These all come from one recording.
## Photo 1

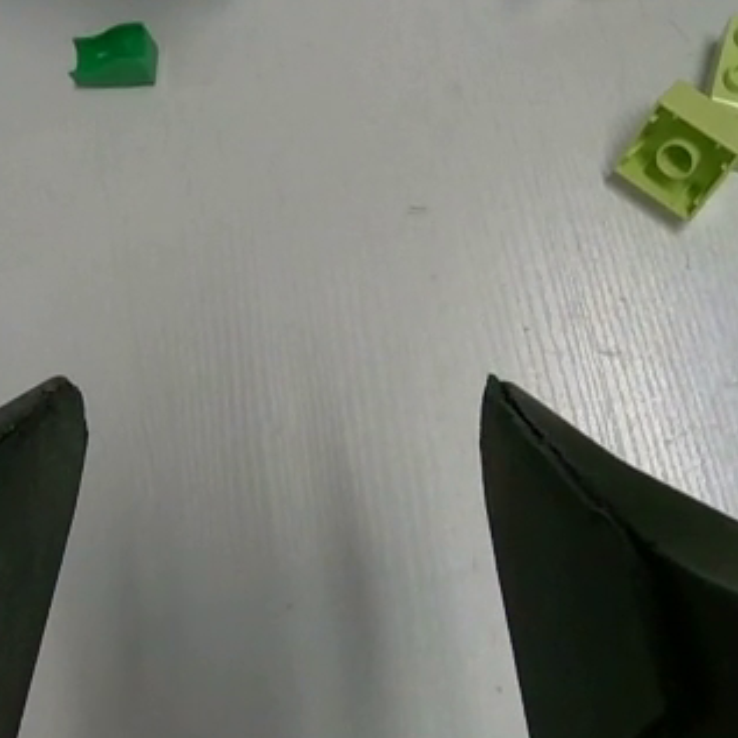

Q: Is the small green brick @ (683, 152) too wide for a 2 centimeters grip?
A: Yes.
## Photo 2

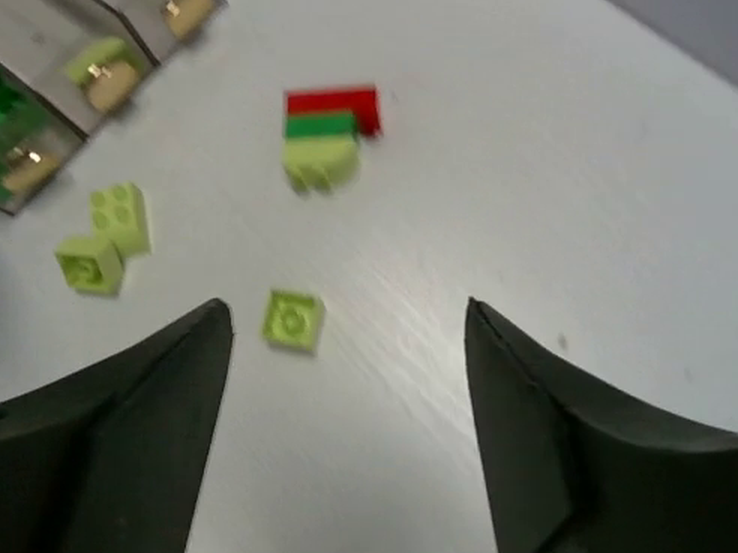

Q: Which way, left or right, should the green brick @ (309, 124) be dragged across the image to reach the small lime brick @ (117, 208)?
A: Left.
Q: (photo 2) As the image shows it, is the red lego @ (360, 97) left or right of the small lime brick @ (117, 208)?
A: Right.
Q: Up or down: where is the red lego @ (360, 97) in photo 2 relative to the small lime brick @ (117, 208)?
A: Up.
